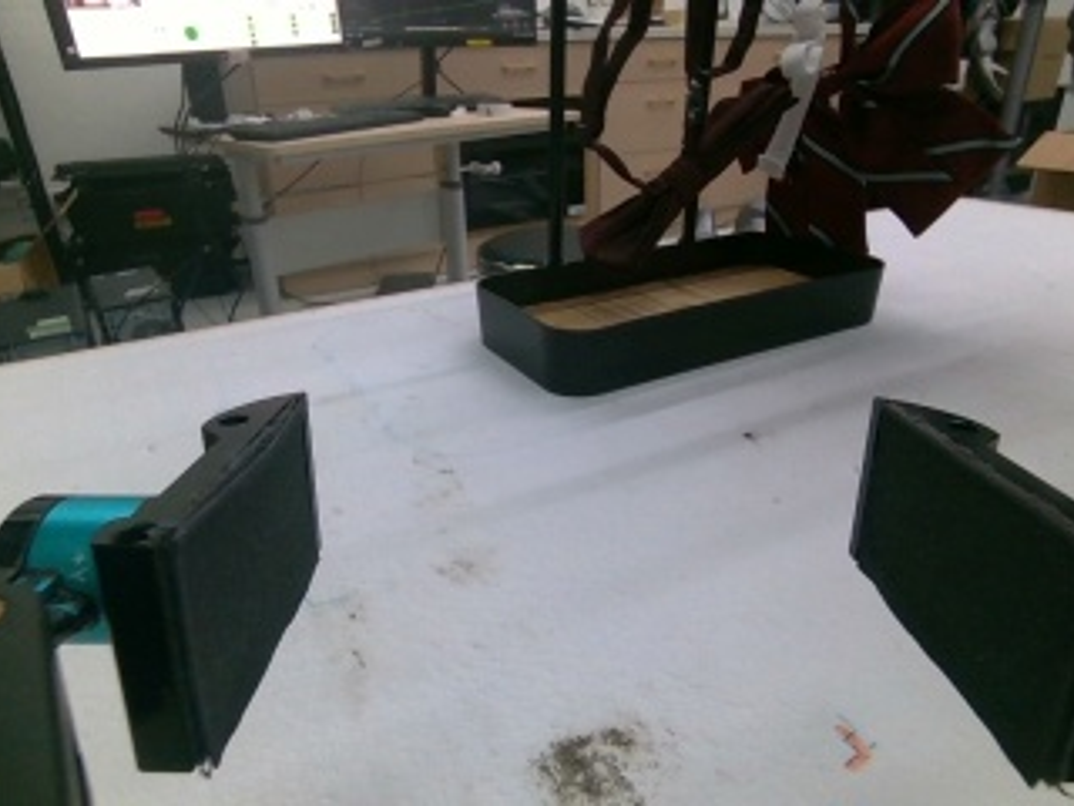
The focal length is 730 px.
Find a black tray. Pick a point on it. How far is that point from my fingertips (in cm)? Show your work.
Where the fingertips would meet: at (576, 451), depth ≈ 11.4 cm
Black tray: at (578, 361), depth ≈ 30.7 cm
Ahead = object depth - fingertip depth = 30.7 - 11.4 = 19.3 cm
Right of the fingertips ≈ 1.8 cm
Down from the fingertips ≈ -2.5 cm
Straight-line distance = √(ahead² + right² + down²) = √(19.3² + 1.8² + (-2.5)²) = 19.5 cm
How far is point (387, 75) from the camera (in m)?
2.371
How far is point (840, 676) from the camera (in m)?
0.172
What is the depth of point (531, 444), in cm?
27.8
